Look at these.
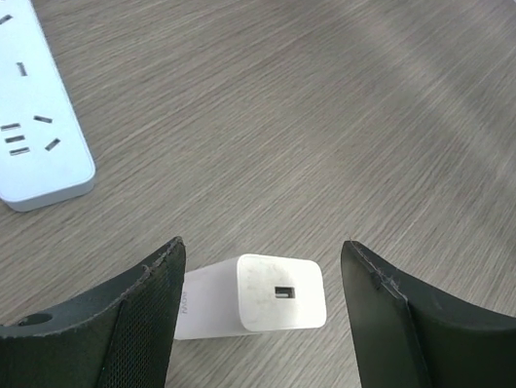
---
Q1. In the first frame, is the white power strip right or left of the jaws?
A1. Left.

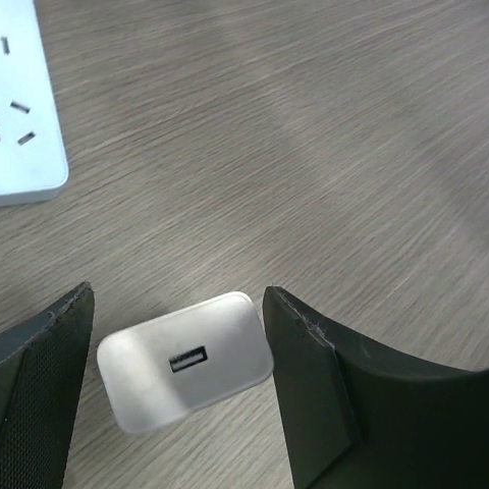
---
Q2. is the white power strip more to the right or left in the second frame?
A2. Left.

